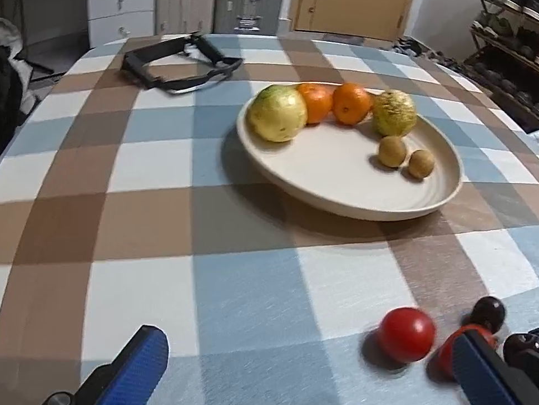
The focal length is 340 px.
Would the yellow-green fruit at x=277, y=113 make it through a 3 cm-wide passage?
No

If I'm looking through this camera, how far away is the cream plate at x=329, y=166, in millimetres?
280 mm

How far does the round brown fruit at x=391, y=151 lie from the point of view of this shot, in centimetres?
27.9 cm

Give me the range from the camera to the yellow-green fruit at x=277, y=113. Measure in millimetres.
256 mm

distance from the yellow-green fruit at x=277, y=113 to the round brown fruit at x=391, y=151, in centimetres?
10.0 cm

